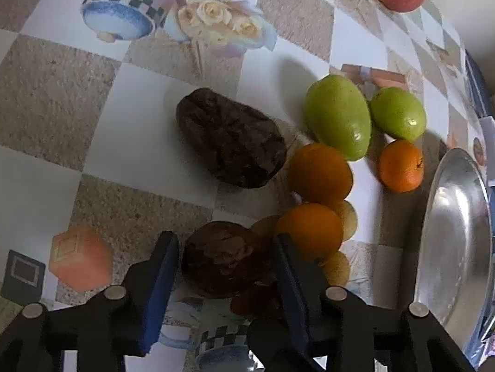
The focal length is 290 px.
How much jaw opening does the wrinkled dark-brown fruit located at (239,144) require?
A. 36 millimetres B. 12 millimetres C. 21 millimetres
A. 36 millimetres
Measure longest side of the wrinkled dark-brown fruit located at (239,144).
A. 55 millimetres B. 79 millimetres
A. 55 millimetres
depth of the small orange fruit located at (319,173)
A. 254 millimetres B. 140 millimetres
B. 140 millimetres
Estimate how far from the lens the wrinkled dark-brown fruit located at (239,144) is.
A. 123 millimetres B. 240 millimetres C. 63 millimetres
A. 123 millimetres
